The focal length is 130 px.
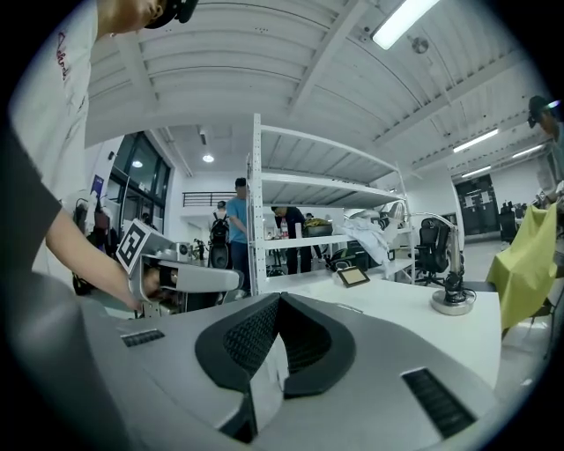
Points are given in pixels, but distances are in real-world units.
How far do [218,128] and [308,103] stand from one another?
3.825 meters

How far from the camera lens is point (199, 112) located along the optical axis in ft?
4.178

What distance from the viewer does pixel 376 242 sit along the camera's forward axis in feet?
3.249

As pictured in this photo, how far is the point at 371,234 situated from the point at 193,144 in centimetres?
644.5

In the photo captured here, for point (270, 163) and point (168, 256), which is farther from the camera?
point (270, 163)

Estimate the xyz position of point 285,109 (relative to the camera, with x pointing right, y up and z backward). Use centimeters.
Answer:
(5.3, 166.4, -157.1)

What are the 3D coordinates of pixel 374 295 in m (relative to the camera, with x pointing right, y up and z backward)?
(0.382, -0.296, -0.451)

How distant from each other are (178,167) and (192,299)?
7.852m

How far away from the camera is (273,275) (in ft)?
4.693

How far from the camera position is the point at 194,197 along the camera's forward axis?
6249 millimetres

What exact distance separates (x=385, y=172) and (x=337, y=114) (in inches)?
46.61

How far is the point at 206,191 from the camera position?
6405mm

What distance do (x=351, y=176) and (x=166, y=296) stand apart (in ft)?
7.005

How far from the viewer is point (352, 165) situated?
56.18 inches

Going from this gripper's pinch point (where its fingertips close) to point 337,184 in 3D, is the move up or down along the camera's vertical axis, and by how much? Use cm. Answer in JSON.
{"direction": "up", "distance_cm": 37.0}

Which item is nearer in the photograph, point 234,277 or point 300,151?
point 234,277

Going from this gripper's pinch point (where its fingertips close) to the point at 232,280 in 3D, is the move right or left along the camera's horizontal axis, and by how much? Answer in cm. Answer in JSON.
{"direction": "left", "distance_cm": 5.1}

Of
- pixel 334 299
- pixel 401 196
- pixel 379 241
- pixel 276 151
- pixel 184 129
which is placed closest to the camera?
pixel 334 299

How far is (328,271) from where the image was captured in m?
1.362

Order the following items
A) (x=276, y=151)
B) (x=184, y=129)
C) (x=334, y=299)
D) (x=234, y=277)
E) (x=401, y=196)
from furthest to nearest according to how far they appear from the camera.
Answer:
(x=184, y=129)
(x=401, y=196)
(x=276, y=151)
(x=334, y=299)
(x=234, y=277)

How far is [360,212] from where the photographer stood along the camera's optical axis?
1371 millimetres

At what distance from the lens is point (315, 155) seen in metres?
1.251

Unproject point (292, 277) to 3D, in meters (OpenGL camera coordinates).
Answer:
(0.096, -0.522, -1.244)

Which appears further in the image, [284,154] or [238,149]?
[238,149]

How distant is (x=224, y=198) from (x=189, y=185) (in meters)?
2.135

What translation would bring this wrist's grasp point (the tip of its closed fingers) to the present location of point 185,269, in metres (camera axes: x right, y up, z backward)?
(-0.103, 0.002, -0.021)

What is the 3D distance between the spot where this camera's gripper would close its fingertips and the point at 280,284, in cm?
107.2
